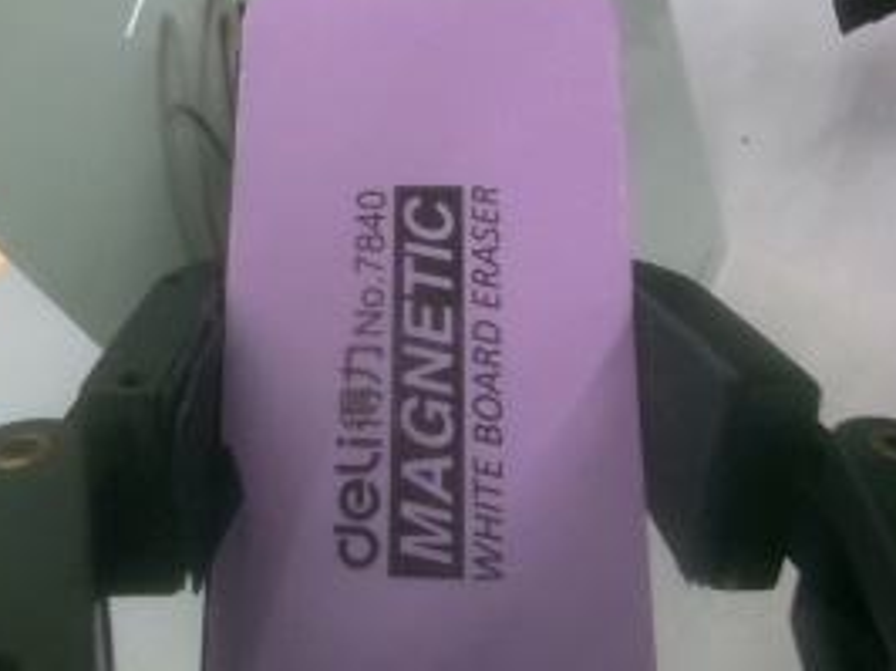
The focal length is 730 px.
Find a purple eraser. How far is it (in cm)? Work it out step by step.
Pixel: (432, 544)
Edges: (227, 318), (628, 318)
Span in pixels = 628 - 227 = 401 px
Physical span ~ 4.6 cm
Distance from the camera = focal length * physical span / span in pixels = 730 * 4.6 / 401 = 8.4 cm
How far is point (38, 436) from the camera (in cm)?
6.8
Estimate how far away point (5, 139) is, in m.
0.106
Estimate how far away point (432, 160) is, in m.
0.087
